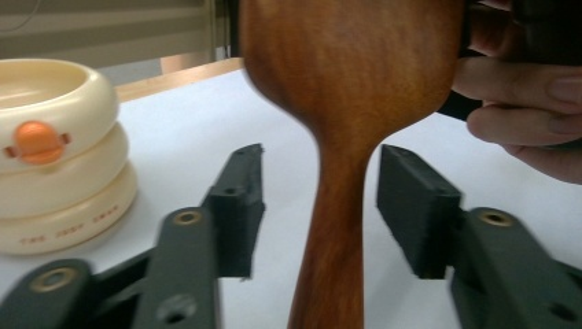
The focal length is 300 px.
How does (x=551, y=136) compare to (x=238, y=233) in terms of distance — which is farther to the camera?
(x=551, y=136)

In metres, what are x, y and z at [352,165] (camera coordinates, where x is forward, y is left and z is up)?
(0.093, -0.019, 0.000)

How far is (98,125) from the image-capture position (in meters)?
0.17

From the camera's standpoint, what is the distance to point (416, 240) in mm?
84

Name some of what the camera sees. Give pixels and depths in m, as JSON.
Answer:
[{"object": "orange button", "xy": [37, 141], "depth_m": 0.148}, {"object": "handle", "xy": [336, 226], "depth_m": 0.091}]

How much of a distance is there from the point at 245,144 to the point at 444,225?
26.5 cm

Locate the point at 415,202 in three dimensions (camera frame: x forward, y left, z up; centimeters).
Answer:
(8.5, -3.6, -1.1)

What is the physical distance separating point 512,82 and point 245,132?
0.864 ft

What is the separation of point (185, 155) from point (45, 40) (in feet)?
4.35

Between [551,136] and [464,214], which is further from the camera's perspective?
[551,136]

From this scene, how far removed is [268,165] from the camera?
11.76 inches

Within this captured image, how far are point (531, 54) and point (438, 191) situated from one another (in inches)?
4.20

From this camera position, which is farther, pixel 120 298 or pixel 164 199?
pixel 164 199

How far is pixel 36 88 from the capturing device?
0.20 meters

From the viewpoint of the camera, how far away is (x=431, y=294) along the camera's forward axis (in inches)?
7.82

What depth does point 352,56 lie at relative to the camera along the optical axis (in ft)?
0.29

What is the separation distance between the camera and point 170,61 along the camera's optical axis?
6.007 ft

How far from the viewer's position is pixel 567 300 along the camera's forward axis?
0.05 meters
